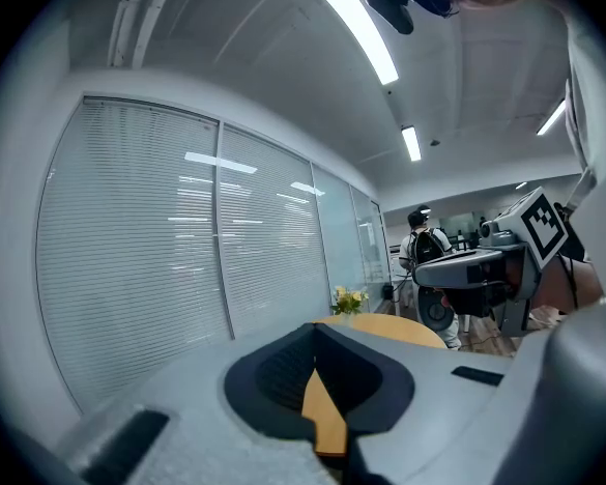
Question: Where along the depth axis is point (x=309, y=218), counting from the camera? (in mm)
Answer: 1591 millimeters.

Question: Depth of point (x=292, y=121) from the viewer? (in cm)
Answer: 162.9 centimeters.

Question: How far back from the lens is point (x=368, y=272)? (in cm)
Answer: 255.9 centimeters.

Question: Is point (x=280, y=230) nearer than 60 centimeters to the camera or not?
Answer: No.

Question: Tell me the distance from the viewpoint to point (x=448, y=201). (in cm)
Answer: 312.8 centimeters.

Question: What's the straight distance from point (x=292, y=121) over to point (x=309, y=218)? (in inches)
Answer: 48.2 inches.

